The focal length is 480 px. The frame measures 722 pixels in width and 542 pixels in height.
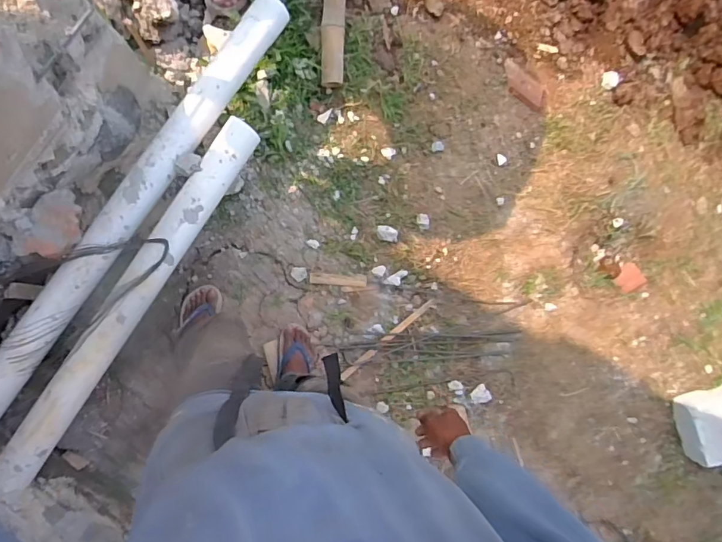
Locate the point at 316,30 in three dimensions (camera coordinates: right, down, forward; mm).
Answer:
(-130, -697, 1373)

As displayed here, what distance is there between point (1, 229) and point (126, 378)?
1.709 ft

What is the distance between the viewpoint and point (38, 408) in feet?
3.33

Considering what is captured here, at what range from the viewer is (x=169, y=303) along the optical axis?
1288 mm

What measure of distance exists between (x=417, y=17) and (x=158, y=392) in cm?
133.9

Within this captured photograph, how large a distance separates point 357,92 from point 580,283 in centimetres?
91.2

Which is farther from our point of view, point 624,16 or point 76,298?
point 624,16

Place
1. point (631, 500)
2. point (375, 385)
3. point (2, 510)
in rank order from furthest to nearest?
point (631, 500) → point (375, 385) → point (2, 510)

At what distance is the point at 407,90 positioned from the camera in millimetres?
1452

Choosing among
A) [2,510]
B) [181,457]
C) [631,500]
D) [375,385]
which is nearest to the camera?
[181,457]

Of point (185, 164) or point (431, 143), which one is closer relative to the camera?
point (185, 164)

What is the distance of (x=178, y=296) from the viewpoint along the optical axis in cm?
129.1

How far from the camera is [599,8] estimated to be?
1.53 m

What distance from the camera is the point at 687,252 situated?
1.64 meters

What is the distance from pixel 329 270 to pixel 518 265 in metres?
0.59

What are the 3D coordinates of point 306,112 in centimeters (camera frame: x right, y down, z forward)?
(-16.4, -47.1, 140.8)

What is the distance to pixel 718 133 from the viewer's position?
167.6 cm

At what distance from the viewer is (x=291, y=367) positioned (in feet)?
4.41

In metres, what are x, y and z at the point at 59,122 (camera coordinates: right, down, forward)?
(-0.604, -0.298, 0.910)

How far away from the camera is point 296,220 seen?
1.38 metres

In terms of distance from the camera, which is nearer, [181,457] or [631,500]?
[181,457]

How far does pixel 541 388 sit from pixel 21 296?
1.50 meters

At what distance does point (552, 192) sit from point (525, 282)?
291 mm
